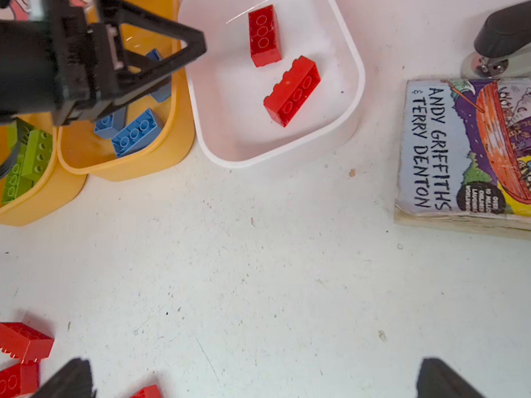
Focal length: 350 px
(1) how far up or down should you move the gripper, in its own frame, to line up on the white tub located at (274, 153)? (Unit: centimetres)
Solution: Down 3.4 centimetres.
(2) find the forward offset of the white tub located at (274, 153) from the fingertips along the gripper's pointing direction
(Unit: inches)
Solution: ~8.7 inches.
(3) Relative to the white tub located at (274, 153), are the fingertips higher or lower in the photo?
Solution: Lower.
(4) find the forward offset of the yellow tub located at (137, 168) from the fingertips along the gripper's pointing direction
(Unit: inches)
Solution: ~11.8 inches.
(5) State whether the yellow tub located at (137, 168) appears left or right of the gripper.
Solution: Left.
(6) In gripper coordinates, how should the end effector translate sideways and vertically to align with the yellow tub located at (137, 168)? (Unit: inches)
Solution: Left 4.9 inches, down 3.4 inches.
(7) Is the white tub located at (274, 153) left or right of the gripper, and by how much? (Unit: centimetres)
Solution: Right 2.3 centimetres.
